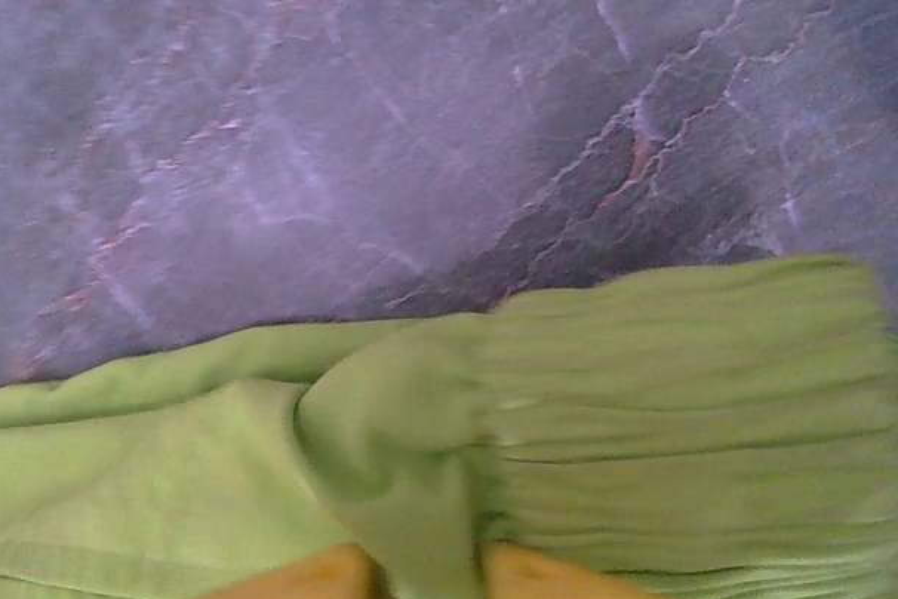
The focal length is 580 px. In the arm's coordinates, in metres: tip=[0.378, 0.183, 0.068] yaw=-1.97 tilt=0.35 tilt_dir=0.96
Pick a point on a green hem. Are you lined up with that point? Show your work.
Green hem: pixel (424, 490)
Where the gripper would land: (442, 547)
Error right in the image ~ -0.006 m
Error up in the image ~ 0.005 m
Image right, in the arm's axes = (cos(yaw), sin(yaw)) = (cos(-1.97), sin(-1.97)) = (-0.389, -0.921)
Image up, in the arm's axes = (-sin(yaw), cos(yaw)) = (0.921, -0.389)
Move = error right * image right + error up * image up = -0.006 * (-0.389, -0.921) + 0.005 * (0.921, -0.389) = (0.007, 0.004) m
Goal = tip + move = (0.378, 0.183) + (0.007, 0.004) = (0.385, 0.187) m
Length of the move = sqrt(0.007**2 + 0.004**2) = 0.008 m
Lined up (within 0.02 m)? 0.008 < 0.02, so yes
